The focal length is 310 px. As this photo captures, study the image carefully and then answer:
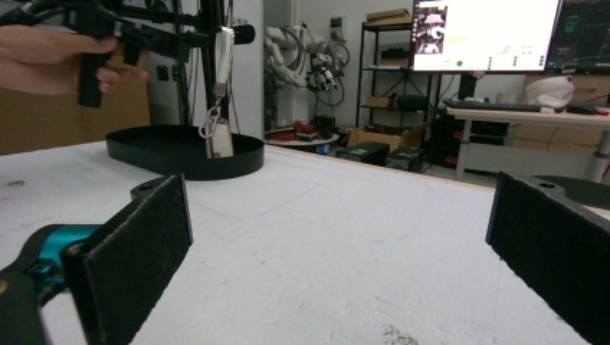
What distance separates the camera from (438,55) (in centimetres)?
160.6

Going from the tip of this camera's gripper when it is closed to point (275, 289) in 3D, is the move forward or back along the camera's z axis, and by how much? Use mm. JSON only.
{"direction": "forward", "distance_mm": 92}

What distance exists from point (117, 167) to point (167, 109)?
2327mm

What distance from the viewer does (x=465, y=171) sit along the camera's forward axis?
1.919 metres

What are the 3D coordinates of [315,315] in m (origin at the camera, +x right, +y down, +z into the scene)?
(0.007, 0.084, 0.182)

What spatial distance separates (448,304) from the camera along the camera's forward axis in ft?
0.629

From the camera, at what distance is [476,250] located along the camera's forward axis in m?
0.250

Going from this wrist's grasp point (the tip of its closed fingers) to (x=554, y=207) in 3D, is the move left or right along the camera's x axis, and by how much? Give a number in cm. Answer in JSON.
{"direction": "right", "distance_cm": 5.0}

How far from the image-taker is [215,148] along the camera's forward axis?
0.454 metres

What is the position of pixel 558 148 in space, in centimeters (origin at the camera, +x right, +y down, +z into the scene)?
(138.4, -13.2, 168.1)

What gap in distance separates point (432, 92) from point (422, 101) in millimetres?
217

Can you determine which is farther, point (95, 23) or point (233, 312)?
point (95, 23)

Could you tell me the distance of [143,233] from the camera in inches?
2.90

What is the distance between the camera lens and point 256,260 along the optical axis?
0.770ft

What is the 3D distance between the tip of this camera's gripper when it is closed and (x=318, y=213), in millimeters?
207

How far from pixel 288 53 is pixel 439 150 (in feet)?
5.820

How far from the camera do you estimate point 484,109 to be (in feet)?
4.338

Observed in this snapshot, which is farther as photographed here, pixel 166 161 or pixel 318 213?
pixel 166 161

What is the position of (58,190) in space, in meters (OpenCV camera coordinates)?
(-0.293, 0.021, 0.369)

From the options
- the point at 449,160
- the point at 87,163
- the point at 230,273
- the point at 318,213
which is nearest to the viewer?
the point at 230,273

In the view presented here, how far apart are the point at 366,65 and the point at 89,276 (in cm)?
366.3

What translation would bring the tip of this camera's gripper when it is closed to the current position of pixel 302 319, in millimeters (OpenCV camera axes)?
(-10, 76, 67)

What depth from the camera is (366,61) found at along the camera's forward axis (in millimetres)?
3424

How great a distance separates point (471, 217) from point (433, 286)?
0.133 meters

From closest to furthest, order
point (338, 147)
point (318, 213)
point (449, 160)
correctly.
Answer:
point (318, 213) → point (449, 160) → point (338, 147)

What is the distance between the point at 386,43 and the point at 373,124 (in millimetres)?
845

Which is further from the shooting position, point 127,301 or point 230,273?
point 230,273
